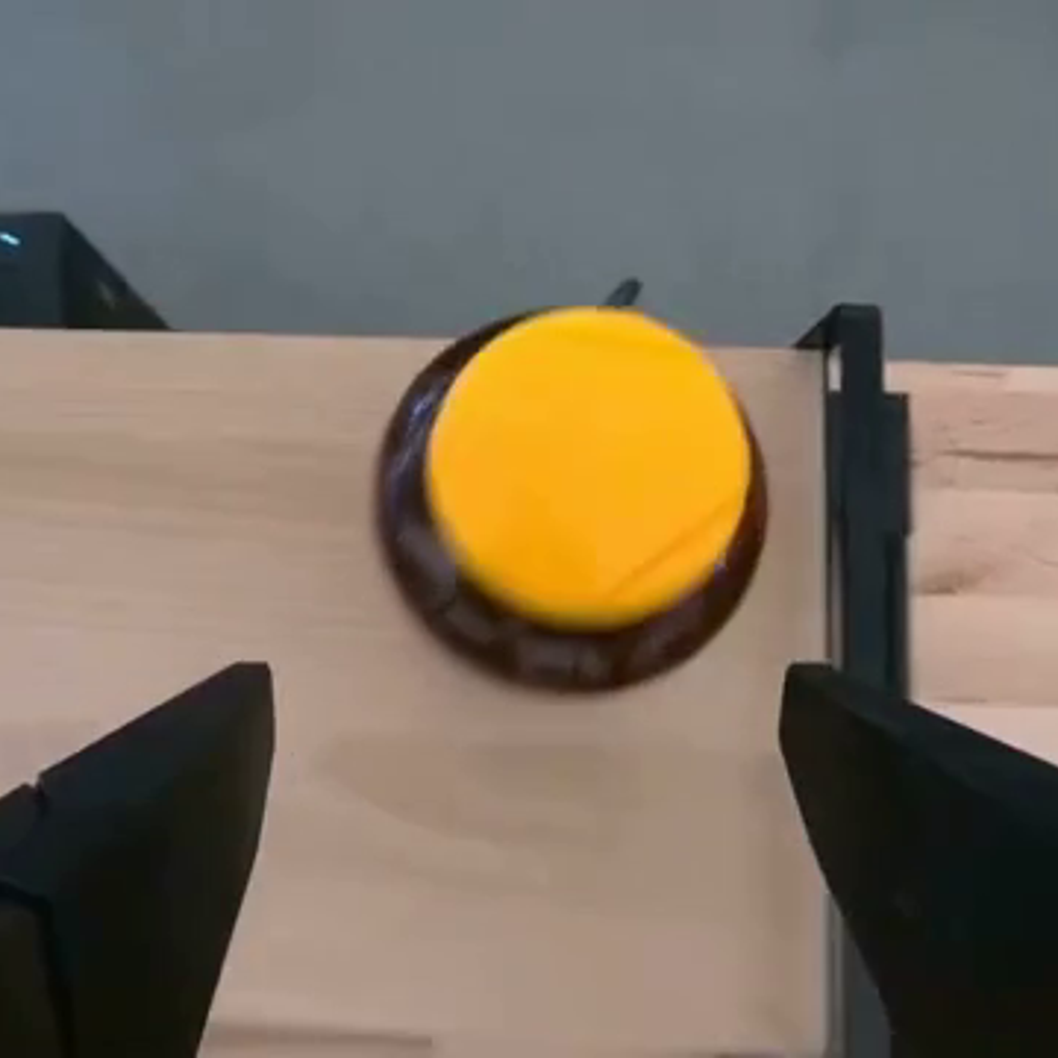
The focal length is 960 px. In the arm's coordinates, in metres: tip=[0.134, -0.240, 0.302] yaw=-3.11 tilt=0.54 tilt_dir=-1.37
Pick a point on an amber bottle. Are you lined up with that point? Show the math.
Amber bottle: at (589, 471)
Where the gripper would land: (542, 698)
Offset right in the image: about 0.007 m
Offset up in the image: about 0.032 m
Image right, in the arm's axes = (cos(yaw), sin(yaw)) = (cos(-3.11), sin(-3.11)) = (-1.000, -0.032)
Image up, in the arm's axes = (-sin(yaw), cos(yaw)) = (0.032, -1.000)
Move = offset right * image right + offset up * image up = 0.007 * (-1.000, -0.032) + 0.032 * (0.032, -1.000) = (-0.006, -0.032) m
Goal = tip + move = (0.134, -0.240) + (-0.006, -0.032) = (0.128, -0.272) m
Length of the move = sqrt((-0.006)^2 + (-0.032)^2) = 0.033 m
Lined up (within 0.02 m)? 0.033 >= 0.02, so no
